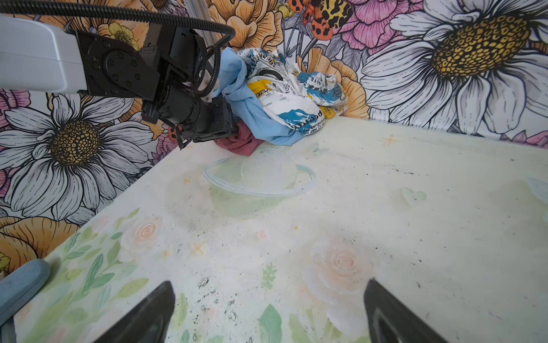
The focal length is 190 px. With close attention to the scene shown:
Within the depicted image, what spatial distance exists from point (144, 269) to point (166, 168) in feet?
0.86

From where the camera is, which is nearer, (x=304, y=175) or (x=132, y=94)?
(x=132, y=94)

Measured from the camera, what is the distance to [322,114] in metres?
0.46

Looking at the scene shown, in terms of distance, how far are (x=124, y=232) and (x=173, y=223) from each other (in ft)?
0.39

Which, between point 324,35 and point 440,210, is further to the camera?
point 324,35

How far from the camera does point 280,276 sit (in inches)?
11.19

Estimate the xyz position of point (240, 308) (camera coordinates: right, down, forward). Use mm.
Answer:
(-39, 168, 270)

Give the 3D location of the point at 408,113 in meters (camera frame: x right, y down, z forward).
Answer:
(0.309, -0.138, 0.422)

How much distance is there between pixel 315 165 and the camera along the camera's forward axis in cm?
40.3

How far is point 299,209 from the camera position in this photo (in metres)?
0.35

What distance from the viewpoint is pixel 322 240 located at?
302 mm

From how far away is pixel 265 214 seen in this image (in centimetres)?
35.7

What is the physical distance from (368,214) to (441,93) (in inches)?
10.69

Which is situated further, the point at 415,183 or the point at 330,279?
the point at 415,183

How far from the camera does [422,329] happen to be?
6.3 cm

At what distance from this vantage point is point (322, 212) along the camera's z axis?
1.088 feet

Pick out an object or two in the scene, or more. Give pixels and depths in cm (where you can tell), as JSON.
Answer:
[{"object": "clear plastic bowl", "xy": [257, 183]}, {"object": "printed white cloth", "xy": [290, 89], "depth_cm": 43.3}]

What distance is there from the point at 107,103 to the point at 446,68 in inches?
28.69
